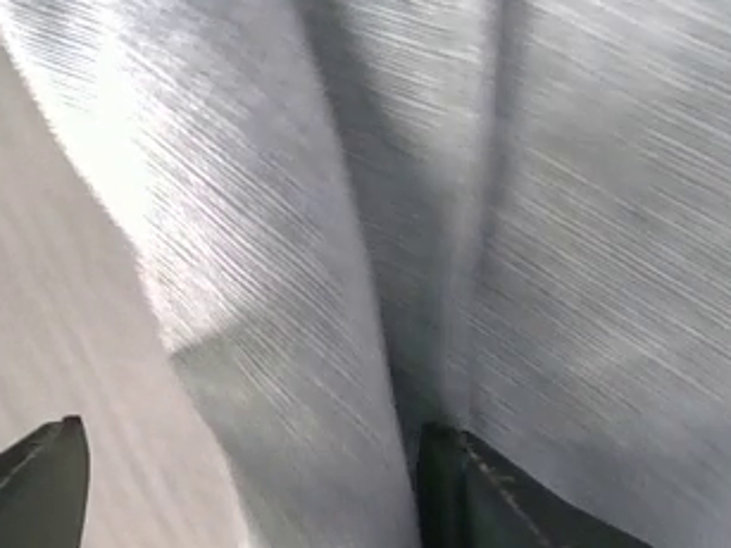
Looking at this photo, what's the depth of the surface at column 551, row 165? 13.5 centimeters.
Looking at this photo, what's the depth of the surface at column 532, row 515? 10.2 centimeters.
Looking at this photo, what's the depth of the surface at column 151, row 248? 13.7 centimeters.
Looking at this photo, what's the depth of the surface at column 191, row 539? 20.5 centimeters.
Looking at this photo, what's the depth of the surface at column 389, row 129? 14.7 centimeters.
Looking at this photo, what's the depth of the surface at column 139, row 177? 13.5 centimeters.
